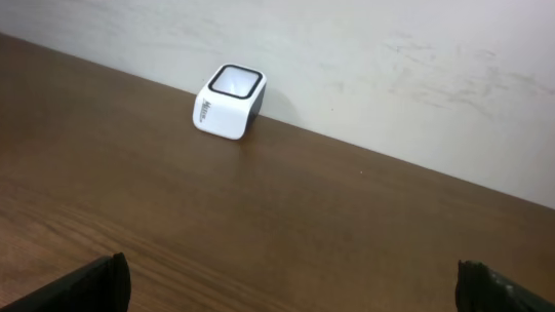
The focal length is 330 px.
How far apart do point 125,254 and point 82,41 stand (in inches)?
24.00

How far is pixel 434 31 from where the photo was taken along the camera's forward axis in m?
0.516

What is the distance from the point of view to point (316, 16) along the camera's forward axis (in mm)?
562

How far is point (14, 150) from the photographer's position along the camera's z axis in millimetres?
412

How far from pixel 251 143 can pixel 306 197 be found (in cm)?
15.4

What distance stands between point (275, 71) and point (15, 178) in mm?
422

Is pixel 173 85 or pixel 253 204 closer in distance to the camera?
pixel 253 204

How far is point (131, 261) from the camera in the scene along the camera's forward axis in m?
0.304

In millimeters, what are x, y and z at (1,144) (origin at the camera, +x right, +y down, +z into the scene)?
(-342, -15, 417)

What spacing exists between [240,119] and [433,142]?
1.126 feet

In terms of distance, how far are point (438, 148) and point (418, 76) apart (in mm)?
136

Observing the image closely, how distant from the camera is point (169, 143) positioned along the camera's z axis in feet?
1.644

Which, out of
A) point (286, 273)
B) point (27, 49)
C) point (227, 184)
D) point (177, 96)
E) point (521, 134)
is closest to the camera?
point (286, 273)

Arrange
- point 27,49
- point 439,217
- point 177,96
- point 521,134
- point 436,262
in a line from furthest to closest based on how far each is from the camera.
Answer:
point 27,49, point 177,96, point 521,134, point 439,217, point 436,262

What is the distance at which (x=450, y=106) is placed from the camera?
554 millimetres

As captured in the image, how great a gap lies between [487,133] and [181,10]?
1.948 ft

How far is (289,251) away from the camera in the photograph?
0.353 meters

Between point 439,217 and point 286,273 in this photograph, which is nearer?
point 286,273

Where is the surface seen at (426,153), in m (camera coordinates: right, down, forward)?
(0.271, -0.005, 0.598)

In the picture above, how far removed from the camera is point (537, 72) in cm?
49.4

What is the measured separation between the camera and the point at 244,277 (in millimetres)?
312

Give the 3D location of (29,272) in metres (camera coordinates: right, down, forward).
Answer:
(-0.203, 0.095, 0.275)
